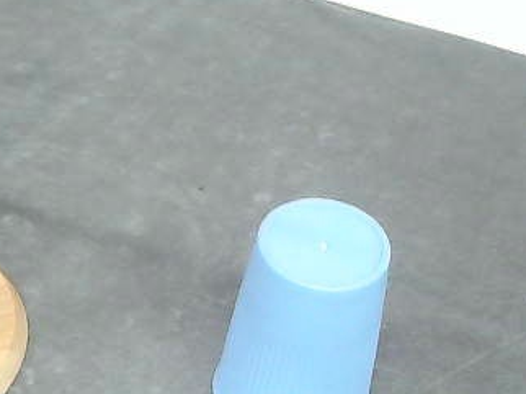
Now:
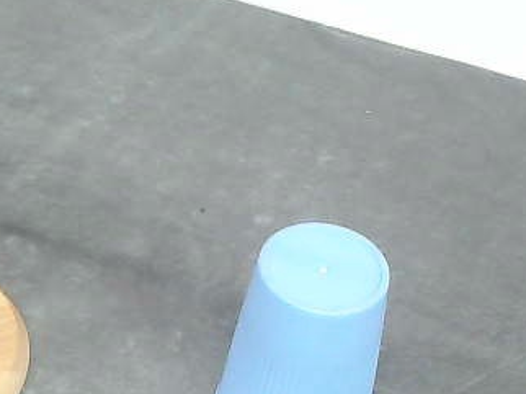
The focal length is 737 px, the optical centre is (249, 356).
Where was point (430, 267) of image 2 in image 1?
[431, 245]
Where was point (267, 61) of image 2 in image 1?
[266, 36]
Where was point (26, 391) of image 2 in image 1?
[25, 370]
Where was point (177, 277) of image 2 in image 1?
[176, 255]
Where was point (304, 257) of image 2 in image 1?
[304, 233]
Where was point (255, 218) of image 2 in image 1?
[255, 195]
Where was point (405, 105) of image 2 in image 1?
[407, 81]
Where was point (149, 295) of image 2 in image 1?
[148, 273]
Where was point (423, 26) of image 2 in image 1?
[426, 1]
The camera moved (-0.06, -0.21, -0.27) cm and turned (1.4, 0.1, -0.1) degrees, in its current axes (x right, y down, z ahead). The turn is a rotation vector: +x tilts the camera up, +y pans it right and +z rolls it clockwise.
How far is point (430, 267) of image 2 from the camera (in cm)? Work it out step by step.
Match in image 1: (431, 245)
Lens distortion: small
Without the rotation = (431, 245) rotated by (-1.4, -0.1, 0.1) degrees = (429, 264)
Disparity in y = 264 - 267 = -3 px, too small to triangulate
Estimated depth ≈ 48.7 cm
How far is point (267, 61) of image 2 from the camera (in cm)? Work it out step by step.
Match in image 1: (266, 36)
Lens distortion: small
Without the rotation = (266, 36) rotated by (-1.4, -0.1, 0.1) degrees = (265, 57)
Disparity in y = 57 - 61 = -4 px, too small to triangulate
Estimated depth ≈ 63.3 cm
